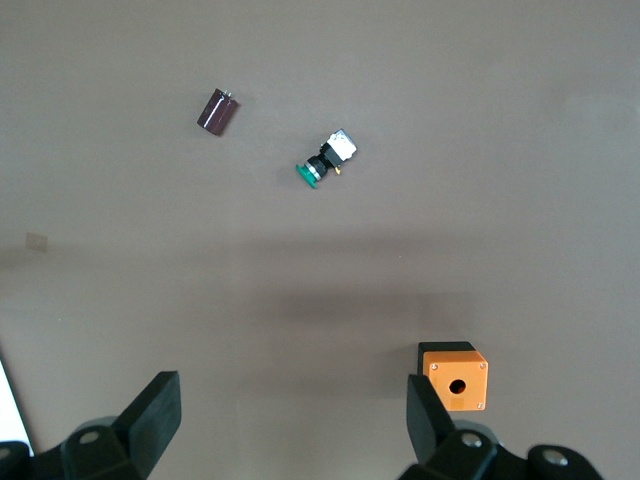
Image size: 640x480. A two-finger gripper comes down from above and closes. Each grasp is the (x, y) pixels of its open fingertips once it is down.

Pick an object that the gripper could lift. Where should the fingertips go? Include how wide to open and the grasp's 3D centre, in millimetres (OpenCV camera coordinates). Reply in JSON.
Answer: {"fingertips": [[313, 143], [343, 179]], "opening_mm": 61, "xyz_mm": [8, -105, 509]}

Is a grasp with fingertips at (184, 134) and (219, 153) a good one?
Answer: No

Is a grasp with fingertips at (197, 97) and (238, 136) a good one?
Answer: Yes

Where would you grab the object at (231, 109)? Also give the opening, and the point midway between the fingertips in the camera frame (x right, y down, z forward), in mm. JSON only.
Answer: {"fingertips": [[202, 102], [236, 124]], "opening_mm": 51, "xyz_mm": [-134, -166, 500]}

